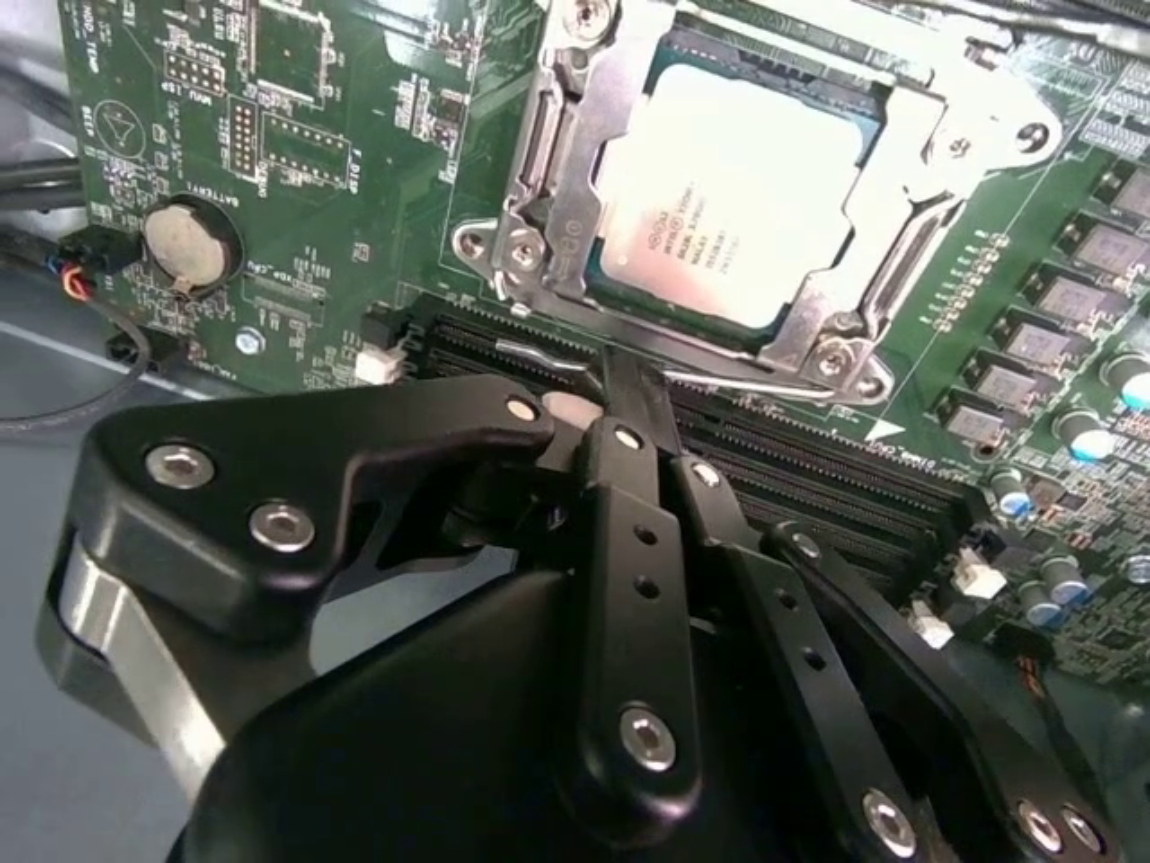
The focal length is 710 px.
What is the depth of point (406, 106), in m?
0.146
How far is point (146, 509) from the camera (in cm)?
6.5
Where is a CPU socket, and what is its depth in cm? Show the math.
Pixel: (741, 178)
Edges: (530, 87), (941, 240)
Size in pixels = sqrt((941 - 530)^2 + (240 - 87)^2) = 439 px
Physical size ≈ 8.4 cm
Distance = focal length * physical size / size in pixels = 710 * 8.4 / 439 = 13.6 cm
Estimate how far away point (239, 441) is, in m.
0.078
